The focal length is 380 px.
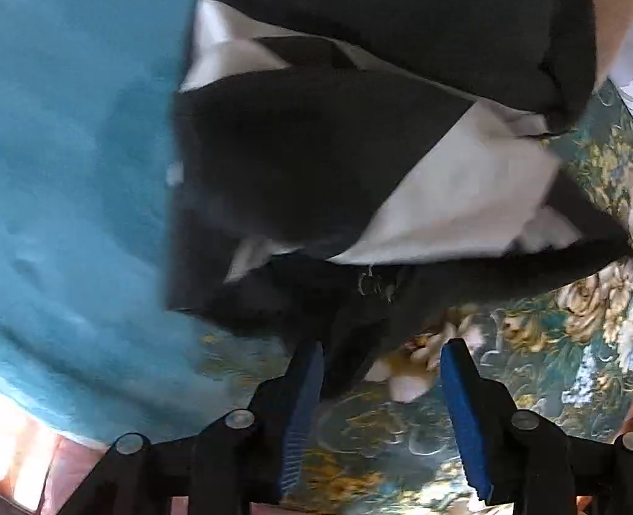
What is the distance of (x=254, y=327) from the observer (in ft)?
1.073

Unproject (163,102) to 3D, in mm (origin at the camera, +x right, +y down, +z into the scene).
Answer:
(-135, -128, 285)

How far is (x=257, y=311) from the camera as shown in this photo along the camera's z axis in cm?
32.3

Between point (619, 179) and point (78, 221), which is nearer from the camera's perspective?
point (78, 221)

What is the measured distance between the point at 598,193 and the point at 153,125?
59.6 centimetres

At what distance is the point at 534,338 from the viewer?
428mm

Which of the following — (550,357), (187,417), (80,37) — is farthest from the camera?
(550,357)

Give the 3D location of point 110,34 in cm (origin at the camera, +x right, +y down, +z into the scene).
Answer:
(-19.2, -18.9, 25.6)

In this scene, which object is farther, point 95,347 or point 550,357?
point 550,357

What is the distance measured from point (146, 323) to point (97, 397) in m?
0.104

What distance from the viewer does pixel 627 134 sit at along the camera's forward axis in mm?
443

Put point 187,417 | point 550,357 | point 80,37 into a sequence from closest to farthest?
1. point 80,37
2. point 187,417
3. point 550,357

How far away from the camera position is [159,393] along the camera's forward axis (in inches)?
12.88

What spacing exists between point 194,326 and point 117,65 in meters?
0.238

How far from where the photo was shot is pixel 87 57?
254mm

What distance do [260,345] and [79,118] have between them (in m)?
0.260

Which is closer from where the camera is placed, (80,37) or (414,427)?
(80,37)

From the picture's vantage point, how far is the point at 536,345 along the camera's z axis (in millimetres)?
432

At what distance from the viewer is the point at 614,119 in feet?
1.413

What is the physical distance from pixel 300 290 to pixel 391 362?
4.89 inches

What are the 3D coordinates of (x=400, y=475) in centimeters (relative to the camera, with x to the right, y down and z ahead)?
(9.6, 27.8, 41.5)

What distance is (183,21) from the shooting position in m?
0.271

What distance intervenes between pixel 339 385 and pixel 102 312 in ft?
0.751
